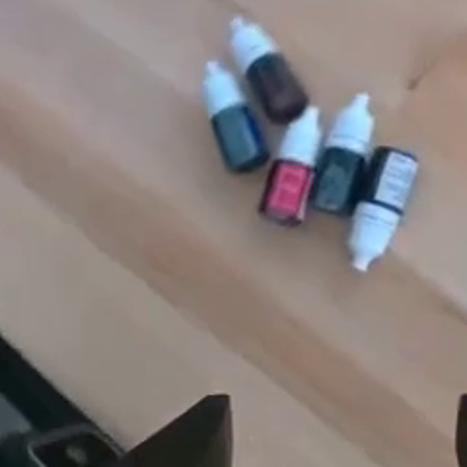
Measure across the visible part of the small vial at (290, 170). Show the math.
Actual size: about 4.6 cm
Edge pixels: (279, 223), (302, 113)
Apparent size = sqrt((302 - 279)^2 + (223 - 113)^2) = 112 px
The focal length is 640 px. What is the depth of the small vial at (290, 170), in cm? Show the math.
Distance = focal length * actual size / apparent size = 640 * 4.6 / 112 = 26.3 cm
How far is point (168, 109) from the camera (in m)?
0.28
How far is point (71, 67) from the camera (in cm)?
29.6
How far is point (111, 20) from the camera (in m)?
0.29
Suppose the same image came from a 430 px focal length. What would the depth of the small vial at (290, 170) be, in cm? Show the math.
Distance = focal length * actual size / apparent size = 430 * 4.6 / 112 = 17.7 cm
